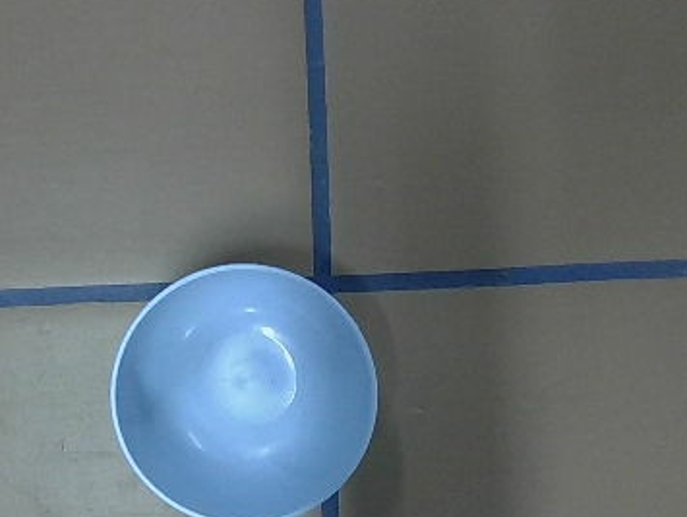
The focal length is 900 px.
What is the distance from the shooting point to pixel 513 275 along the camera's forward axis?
0.515 meters

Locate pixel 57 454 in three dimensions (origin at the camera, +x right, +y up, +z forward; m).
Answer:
(-0.165, -0.112, 0.500)

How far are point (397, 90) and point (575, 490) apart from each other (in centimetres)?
24.9

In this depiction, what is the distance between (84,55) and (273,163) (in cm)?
12.1

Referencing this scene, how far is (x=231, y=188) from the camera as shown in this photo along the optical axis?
0.504 metres

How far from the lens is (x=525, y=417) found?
1.699 ft

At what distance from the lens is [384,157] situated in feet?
1.669

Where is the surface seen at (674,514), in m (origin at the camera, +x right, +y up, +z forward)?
(0.190, -0.147, 0.525)

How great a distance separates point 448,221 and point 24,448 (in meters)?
0.274

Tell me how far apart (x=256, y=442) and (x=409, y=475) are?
0.090m

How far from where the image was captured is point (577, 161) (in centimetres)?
51.6

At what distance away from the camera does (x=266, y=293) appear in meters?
0.484

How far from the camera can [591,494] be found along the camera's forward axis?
521 mm

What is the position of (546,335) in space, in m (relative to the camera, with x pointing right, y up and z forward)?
(0.114, -0.044, 0.517)

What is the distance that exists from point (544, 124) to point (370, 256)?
0.120 m

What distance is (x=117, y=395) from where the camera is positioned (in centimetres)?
45.8

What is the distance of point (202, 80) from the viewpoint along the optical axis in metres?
0.500

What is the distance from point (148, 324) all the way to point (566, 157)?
0.813 feet
